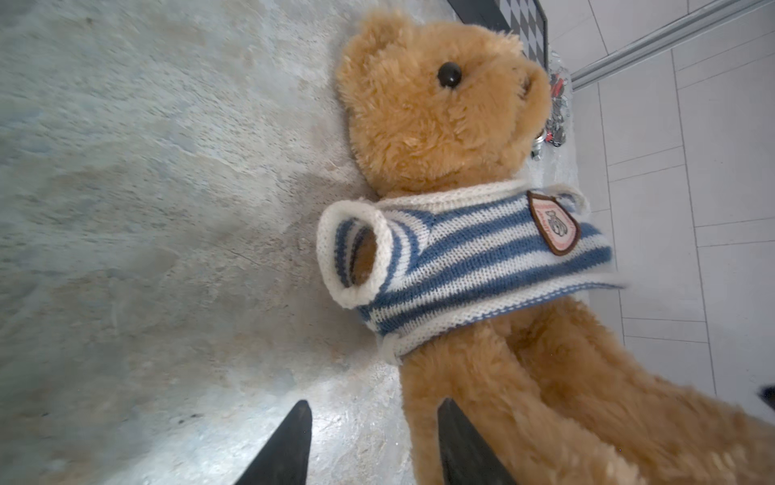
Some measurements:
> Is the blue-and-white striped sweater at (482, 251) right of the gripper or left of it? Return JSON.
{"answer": "right"}
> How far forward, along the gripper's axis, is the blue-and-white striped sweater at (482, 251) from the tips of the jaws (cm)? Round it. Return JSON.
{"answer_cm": 6}
